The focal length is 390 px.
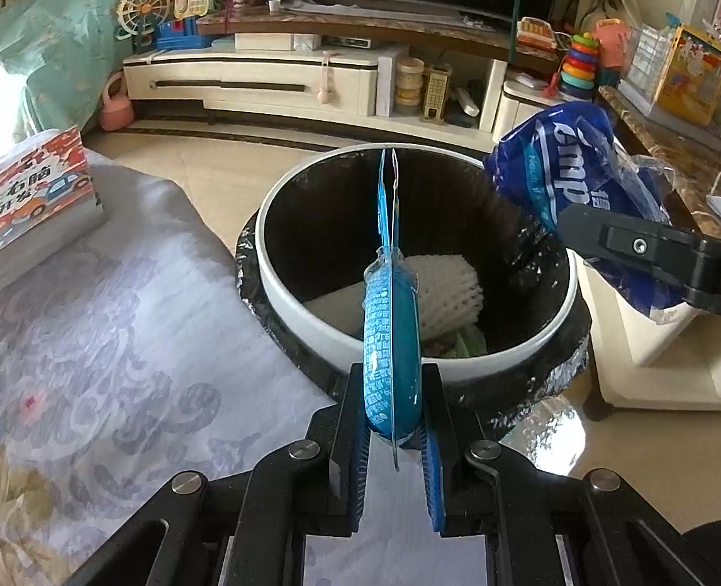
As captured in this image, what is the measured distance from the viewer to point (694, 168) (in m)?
0.522

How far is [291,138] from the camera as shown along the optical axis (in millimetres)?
1283

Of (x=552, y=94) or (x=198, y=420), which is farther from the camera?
(x=552, y=94)

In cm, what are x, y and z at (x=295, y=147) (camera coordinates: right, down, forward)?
(-22.3, -48.1, 124.0)

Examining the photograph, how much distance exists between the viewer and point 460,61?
1.107 m

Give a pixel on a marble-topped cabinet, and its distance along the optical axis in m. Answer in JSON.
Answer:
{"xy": [691, 174], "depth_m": 0.503}

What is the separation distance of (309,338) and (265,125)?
1323 millimetres

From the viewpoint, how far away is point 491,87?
1.063 m

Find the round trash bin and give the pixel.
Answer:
[533, 334]

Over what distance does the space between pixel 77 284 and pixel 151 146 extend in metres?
1.317

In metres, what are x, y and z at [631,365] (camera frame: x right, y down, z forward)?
(0.598, 0.169, 0.714)

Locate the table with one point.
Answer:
(42, 382)

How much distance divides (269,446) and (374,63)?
114.4cm

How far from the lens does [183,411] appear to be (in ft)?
0.584

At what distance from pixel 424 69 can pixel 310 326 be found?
117.9 centimetres

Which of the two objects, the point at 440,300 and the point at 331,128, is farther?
the point at 331,128

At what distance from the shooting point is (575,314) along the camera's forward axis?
207mm

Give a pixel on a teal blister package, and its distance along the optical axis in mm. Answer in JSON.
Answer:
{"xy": [391, 338], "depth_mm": 103}

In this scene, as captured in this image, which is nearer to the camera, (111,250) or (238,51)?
(111,250)

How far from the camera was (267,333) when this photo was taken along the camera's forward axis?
20.8 centimetres

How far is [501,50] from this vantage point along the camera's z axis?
3.005 ft
